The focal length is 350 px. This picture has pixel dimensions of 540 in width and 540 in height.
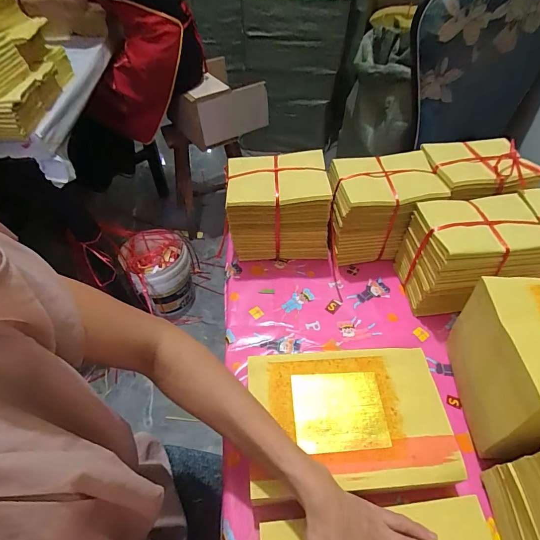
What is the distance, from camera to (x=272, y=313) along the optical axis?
559 millimetres

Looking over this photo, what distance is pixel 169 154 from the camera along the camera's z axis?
74.25 inches

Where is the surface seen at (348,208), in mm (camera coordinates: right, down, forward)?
(120, -92, 527)

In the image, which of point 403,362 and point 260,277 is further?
point 260,277

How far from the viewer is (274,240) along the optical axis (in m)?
0.592

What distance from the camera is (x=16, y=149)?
2.694ft

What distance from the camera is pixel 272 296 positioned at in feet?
1.903

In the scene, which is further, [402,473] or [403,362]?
[403,362]

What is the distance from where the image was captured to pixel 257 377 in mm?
435

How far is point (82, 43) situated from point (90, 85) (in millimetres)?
127

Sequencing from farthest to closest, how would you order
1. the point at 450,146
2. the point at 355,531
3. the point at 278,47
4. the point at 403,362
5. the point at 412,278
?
1. the point at 278,47
2. the point at 450,146
3. the point at 412,278
4. the point at 403,362
5. the point at 355,531

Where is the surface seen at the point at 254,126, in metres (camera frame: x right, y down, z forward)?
(-0.055, -0.551, 1.378)

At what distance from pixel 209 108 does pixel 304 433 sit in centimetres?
124.5

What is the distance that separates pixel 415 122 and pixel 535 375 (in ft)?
3.578

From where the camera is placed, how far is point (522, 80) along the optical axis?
1047 mm

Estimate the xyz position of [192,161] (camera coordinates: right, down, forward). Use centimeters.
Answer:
(-43.5, -61.4, 203.5)

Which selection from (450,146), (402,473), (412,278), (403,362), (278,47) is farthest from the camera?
(278,47)

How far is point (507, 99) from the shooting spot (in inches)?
43.40

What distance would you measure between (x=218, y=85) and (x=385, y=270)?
109.1 cm

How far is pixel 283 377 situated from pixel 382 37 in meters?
1.626

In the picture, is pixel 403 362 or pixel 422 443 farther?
pixel 403 362

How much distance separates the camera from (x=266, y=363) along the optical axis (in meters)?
0.445

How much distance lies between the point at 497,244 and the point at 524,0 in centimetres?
81.7
